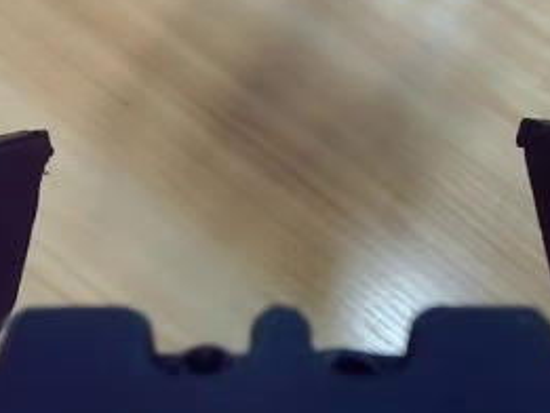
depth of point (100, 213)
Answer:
around 23.2 cm
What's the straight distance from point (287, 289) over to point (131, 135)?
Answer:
around 8.0 cm
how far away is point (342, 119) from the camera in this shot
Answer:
around 22.6 cm
